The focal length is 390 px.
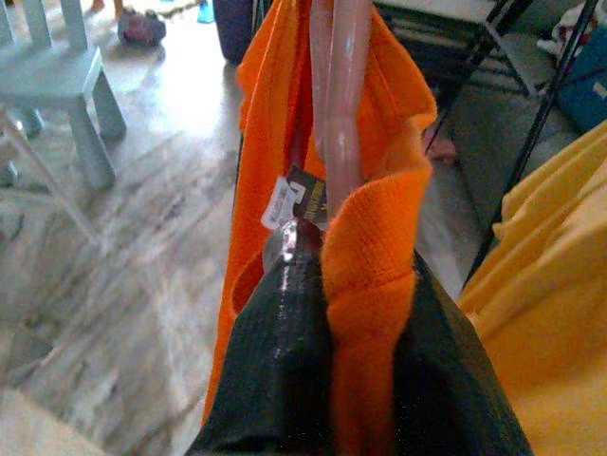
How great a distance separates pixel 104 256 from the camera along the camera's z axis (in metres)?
0.927

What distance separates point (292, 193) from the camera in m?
0.126

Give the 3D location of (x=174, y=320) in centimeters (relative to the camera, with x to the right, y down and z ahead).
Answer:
(-28.7, 21.3, 85.0)

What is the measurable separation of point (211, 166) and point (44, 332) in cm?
62.3

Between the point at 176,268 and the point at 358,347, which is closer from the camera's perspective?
the point at 358,347

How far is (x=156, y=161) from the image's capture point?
1169mm

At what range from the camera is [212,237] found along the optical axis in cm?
101.7

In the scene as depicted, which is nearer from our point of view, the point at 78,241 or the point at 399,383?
the point at 399,383

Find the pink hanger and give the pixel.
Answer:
(340, 105)

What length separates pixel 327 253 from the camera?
0.061 meters

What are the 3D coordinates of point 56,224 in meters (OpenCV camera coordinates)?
(-0.627, 0.001, 0.965)

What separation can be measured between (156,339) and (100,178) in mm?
491

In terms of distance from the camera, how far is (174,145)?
48.51 inches

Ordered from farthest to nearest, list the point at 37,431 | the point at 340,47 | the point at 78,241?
1. the point at 78,241
2. the point at 37,431
3. the point at 340,47

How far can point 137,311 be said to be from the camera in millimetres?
851

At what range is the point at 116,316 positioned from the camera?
837mm

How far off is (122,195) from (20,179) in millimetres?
269

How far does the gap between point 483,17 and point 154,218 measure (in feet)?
4.025
